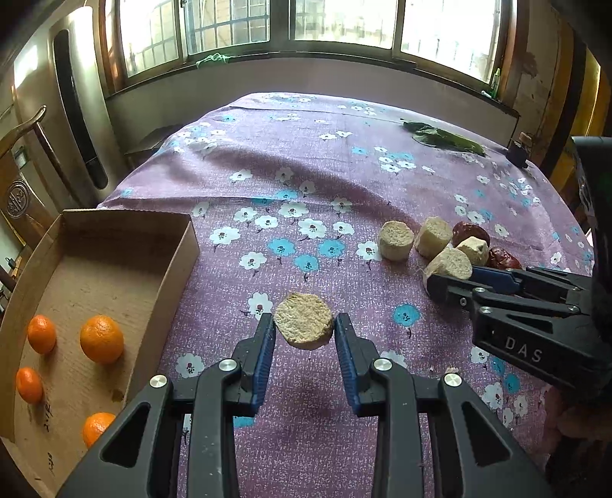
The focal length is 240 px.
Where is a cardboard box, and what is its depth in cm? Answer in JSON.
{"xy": [122, 265], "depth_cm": 16.8}
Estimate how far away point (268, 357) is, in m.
0.095
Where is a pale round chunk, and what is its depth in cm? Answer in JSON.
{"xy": [305, 320], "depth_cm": 11.5}
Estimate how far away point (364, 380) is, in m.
0.073
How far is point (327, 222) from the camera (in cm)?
21.6
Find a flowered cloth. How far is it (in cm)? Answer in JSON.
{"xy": [290, 185], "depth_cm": 24.7}
